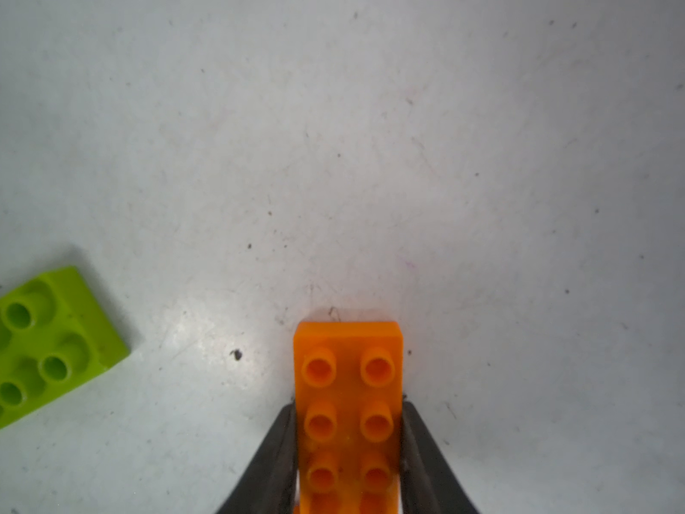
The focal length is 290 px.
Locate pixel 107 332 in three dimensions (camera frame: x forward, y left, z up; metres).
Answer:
(0.090, 0.072, -0.022)

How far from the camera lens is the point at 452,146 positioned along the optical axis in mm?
83

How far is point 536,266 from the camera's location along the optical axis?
0.288 feet

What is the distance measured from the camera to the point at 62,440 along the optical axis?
0.100 metres

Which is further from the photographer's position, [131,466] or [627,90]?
[131,466]

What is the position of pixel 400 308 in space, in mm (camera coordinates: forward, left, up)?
(90, -19, -15)

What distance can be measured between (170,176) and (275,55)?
0.044m

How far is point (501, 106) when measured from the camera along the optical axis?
0.265ft

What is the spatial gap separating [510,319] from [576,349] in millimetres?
25

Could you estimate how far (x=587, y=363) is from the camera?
92mm

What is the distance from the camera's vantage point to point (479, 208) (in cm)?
8.5

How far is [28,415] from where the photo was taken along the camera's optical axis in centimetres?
9.8

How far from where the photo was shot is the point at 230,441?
0.099 meters

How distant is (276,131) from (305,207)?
21 millimetres

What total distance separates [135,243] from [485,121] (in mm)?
109

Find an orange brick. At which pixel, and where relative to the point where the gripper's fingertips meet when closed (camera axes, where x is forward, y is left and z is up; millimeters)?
[346,378], offset (-14, 2, 19)
